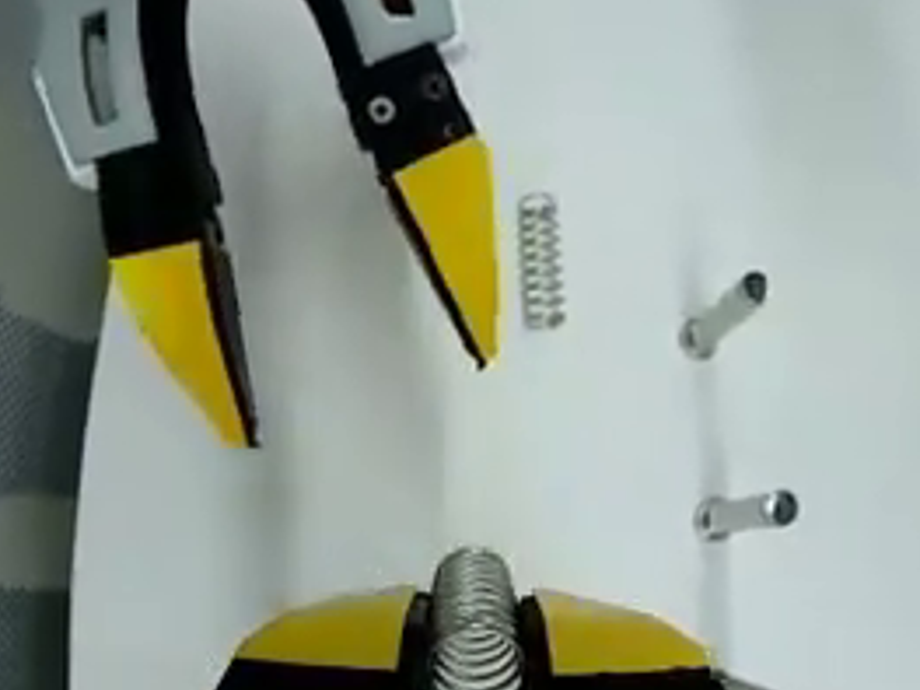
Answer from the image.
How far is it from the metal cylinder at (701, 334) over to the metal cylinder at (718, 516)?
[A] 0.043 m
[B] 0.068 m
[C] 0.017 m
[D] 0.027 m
[B] 0.068 m
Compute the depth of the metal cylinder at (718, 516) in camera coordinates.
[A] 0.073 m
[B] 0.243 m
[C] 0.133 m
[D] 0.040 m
[B] 0.243 m
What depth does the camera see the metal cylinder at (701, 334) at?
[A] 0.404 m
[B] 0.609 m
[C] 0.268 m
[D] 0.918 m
[C] 0.268 m
